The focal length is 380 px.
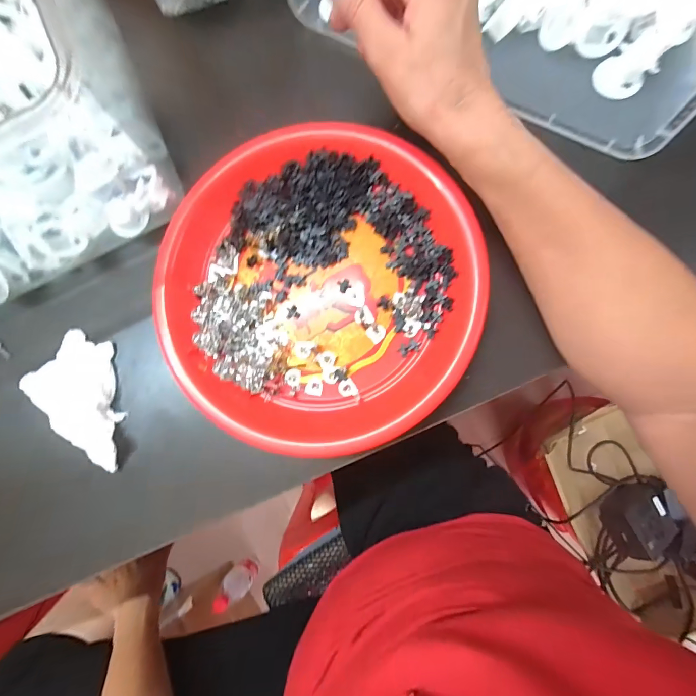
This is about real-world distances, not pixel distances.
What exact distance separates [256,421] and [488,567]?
0.23m

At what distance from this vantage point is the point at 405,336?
0.899 feet

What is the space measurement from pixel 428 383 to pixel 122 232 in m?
0.26

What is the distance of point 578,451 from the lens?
599 millimetres

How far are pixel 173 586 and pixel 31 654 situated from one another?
0.66m

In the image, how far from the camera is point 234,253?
299 millimetres

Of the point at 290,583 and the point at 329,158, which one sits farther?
the point at 290,583

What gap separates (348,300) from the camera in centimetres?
28.2

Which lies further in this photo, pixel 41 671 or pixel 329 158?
pixel 41 671

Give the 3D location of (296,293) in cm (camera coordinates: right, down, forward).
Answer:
(-3.9, -4.1, 28.8)

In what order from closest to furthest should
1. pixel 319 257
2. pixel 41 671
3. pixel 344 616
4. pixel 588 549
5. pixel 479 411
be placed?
pixel 319 257 → pixel 344 616 → pixel 41 671 → pixel 588 549 → pixel 479 411

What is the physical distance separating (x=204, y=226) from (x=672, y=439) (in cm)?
33.7

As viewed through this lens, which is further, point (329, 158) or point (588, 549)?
point (588, 549)

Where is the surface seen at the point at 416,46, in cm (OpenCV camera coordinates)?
(3.8, -16.5, 20.3)

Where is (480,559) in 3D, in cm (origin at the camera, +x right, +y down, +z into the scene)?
(11.7, 18.6, 33.8)

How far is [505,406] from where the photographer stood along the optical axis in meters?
0.93

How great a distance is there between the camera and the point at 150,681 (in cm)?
39.1

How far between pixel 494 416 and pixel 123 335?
0.85 metres

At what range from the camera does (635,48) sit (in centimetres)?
24.9

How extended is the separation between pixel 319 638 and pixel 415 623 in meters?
0.13

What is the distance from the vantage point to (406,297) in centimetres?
27.3

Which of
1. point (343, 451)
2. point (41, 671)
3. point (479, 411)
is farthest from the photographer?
point (479, 411)

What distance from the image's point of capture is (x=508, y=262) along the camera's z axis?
26.0cm
